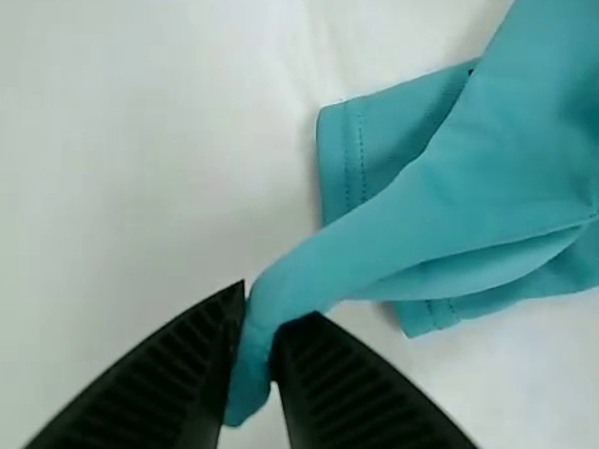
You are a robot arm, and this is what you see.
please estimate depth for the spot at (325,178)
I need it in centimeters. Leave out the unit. 23.6
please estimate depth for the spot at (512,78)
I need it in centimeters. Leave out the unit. 19.2
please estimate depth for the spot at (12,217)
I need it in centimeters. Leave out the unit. 33.4
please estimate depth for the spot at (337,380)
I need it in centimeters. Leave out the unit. 10.6
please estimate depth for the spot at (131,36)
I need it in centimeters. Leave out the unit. 30.7
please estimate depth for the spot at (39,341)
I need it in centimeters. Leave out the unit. 31.9
